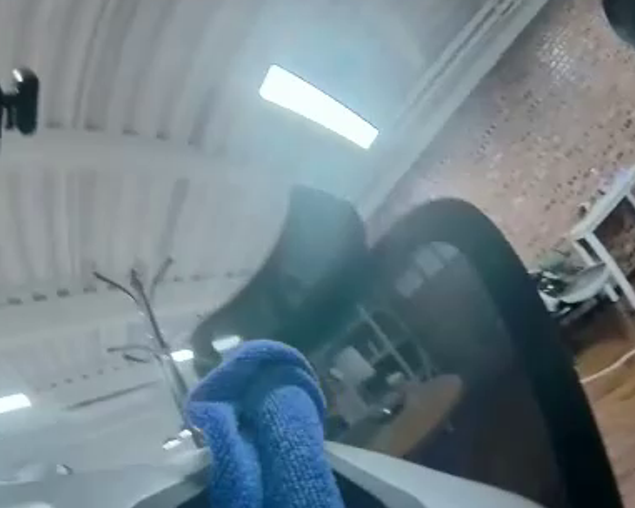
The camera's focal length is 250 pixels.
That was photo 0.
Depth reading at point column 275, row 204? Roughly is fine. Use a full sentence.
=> The estimated depth of point column 275, row 204 from the camera is 291 centimetres.
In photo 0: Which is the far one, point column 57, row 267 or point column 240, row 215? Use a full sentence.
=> Of the two, point column 57, row 267 and point column 240, row 215, the farther is point column 240, row 215.
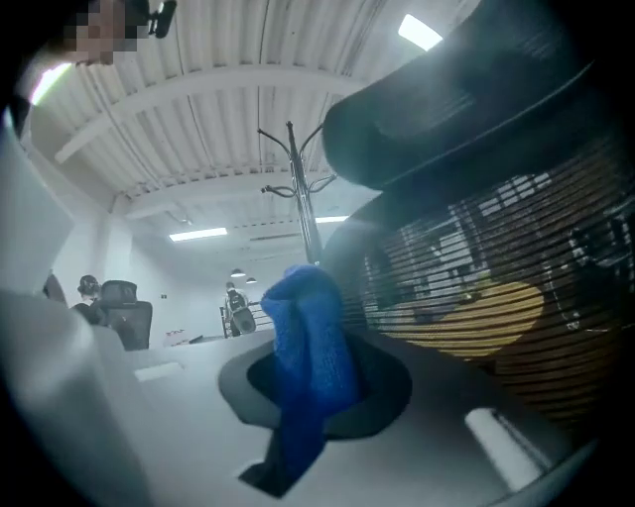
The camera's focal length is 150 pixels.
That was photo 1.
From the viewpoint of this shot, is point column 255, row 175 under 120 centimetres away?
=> no
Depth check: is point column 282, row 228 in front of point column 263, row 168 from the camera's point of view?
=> no
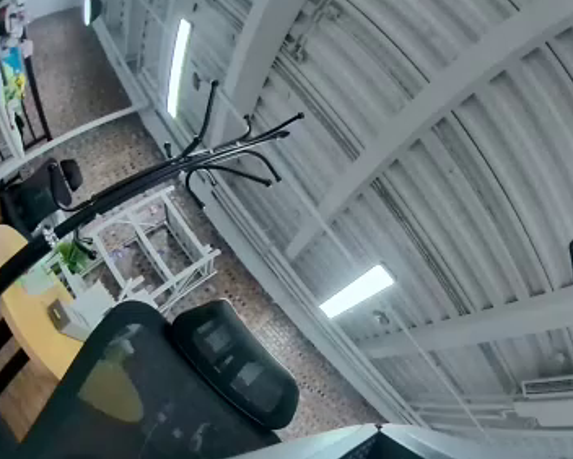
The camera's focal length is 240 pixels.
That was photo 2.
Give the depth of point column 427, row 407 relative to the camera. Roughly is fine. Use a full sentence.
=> The distance between the lens and point column 427, row 407 is 242 centimetres.
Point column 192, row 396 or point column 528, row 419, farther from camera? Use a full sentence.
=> For point column 192, row 396 versus point column 528, row 419, the deeper object is point column 528, row 419.
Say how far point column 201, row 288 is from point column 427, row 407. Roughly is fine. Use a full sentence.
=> distance from point column 201, row 288 to point column 427, row 407 is roughly 347 centimetres
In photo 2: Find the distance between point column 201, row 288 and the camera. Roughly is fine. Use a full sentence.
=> Point column 201, row 288 has a depth from the camera of 306 centimetres.
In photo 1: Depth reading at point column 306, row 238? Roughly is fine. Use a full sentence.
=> Point column 306, row 238 appears at a camera distance of 50 centimetres.
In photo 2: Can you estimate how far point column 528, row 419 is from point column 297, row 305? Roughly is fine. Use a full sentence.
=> distance from point column 297, row 305 to point column 528, row 419 is roughly 332 centimetres
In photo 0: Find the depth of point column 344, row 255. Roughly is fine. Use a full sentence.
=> Point column 344, row 255 sits 30 centimetres from the camera.
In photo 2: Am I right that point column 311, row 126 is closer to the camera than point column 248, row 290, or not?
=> yes
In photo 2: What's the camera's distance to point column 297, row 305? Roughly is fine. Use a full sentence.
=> The estimated depth of point column 297, row 305 from the camera is 329 centimetres.
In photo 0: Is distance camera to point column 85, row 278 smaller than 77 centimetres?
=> no
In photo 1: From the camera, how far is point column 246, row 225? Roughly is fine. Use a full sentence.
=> In camera coordinates, point column 246, row 225 has a depth of 383 centimetres.
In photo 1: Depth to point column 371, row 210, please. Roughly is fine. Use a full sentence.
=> The image puts point column 371, row 210 at a depth of 13 centimetres.
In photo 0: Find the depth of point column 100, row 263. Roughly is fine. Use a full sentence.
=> Seen from the camera, point column 100, row 263 lies at a depth of 187 centimetres.
